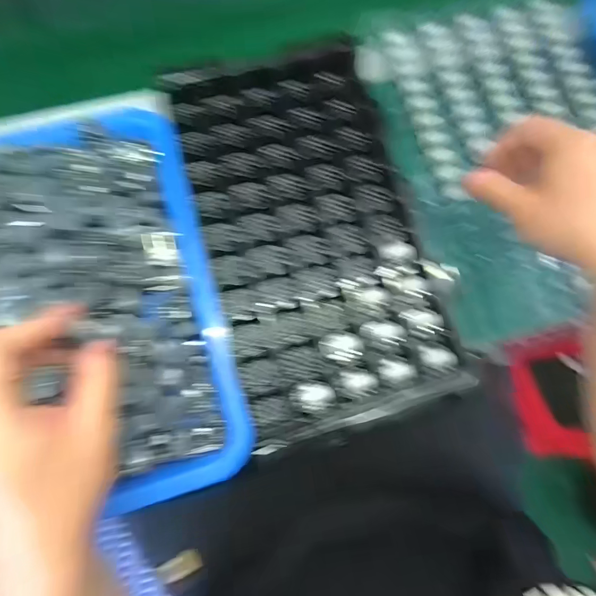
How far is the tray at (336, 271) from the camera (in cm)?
33.7
